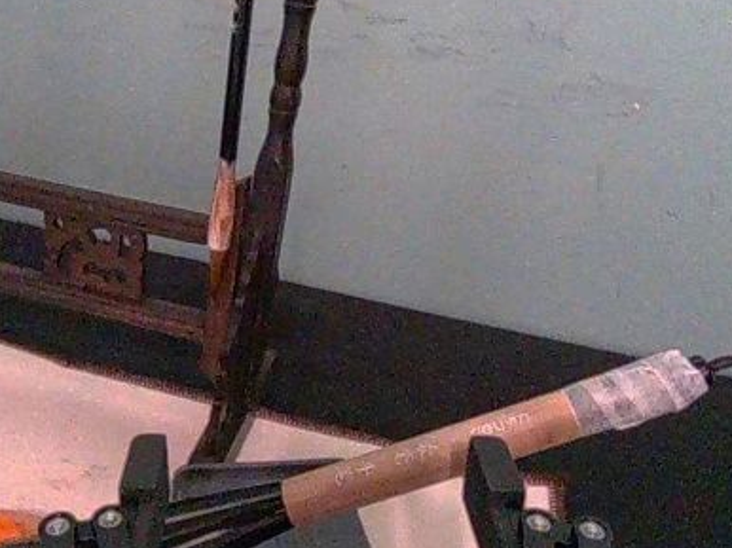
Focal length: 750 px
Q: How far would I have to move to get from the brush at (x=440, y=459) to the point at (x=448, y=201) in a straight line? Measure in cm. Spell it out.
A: twenty-nine centimetres
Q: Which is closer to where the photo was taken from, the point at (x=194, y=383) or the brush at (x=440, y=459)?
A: the brush at (x=440, y=459)
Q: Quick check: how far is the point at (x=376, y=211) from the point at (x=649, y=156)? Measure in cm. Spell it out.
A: seventeen centimetres
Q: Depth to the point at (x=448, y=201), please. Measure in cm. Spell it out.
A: forty-eight centimetres
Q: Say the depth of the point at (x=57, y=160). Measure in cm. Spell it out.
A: fifty-one centimetres
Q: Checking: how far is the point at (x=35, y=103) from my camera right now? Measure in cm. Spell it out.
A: forty-nine centimetres
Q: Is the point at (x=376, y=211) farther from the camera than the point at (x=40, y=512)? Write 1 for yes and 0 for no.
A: 1
